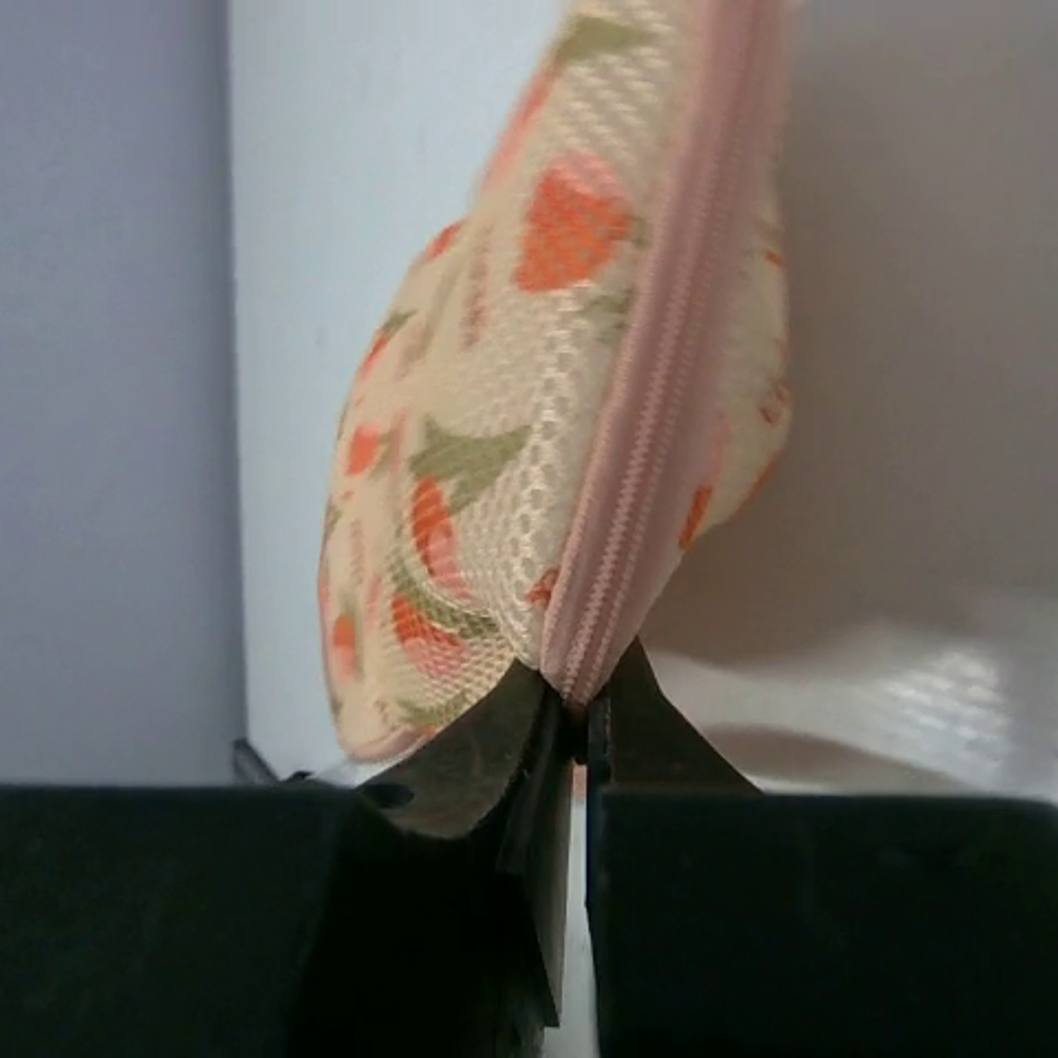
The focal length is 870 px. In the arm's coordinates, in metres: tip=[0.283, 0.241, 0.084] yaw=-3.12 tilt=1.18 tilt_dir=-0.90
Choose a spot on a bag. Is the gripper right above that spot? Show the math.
Bag: at (565, 408)
Spot straight below the gripper: (874, 600)
Offset right in the image ≈ 0.020 m (as if seen from straight overhead; perspective puts the point's pixel left of the landing spot)
Offset up in the image ≈ 0.036 m
Image right, in the arm's axes = (cos(yaw), sin(yaw)) = (cos(-3.12), sin(-3.12)) = (-1.000, -0.022)
Image up, in the arm's axes = (-sin(yaw), cos(yaw)) = (0.022, -1.000)
Move = offset right · image right + offset up · image up = 0.020 · (-1.000, -0.022) + 0.036 · (0.022, -1.000) = (-0.019, -0.036) m
New position = tip + move = (0.283, 0.241) + (-0.019, -0.036) = (0.264, 0.205) m
Length of the move = √((-0.019)² + (-0.036)²) = 0.041 m
Lined up (within 0.02 m)? 0.041 ≥ 0.02, so no
